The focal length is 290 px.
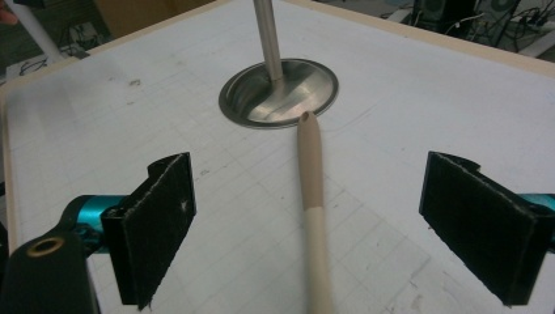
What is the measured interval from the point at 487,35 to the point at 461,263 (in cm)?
163.9

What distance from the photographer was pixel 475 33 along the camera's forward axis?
4.586 feet

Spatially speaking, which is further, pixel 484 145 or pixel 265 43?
pixel 265 43

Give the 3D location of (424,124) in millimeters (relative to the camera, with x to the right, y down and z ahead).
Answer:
(143, -31, 274)

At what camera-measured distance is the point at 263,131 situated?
301 mm

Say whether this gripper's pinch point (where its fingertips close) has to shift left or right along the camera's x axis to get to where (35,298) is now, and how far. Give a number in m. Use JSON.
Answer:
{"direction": "left", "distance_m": 0.047}

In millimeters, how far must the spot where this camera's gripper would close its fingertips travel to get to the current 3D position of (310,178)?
125

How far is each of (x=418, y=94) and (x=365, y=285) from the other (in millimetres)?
218

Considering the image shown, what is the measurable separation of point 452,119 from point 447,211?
0.757 ft

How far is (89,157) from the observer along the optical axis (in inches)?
12.31

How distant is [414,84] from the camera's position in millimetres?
321

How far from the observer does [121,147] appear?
0.318m

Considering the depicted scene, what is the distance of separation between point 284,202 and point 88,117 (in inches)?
11.92

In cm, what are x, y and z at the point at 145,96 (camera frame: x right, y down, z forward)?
(-18.0, -8.3, 38.8)

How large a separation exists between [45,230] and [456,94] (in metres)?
0.419

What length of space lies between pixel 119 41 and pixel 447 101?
60.6 centimetres

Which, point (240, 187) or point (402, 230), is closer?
point (402, 230)

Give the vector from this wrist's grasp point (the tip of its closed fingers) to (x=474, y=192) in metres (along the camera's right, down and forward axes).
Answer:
(0.042, 0.003, -0.039)

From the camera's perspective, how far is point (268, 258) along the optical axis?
0.668ft

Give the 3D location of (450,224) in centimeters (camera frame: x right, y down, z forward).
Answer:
(5.1, 2.0, 8.2)

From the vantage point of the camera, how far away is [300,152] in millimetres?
258

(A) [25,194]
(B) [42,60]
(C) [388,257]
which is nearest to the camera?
(C) [388,257]

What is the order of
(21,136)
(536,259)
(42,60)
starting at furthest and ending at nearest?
(42,60) → (21,136) → (536,259)

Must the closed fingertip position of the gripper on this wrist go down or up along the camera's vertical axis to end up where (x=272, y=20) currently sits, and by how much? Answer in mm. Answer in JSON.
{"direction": "up", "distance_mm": 146}

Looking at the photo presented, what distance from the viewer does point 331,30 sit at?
0.448 metres

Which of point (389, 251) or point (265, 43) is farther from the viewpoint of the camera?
point (265, 43)

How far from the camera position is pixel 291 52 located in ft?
1.366
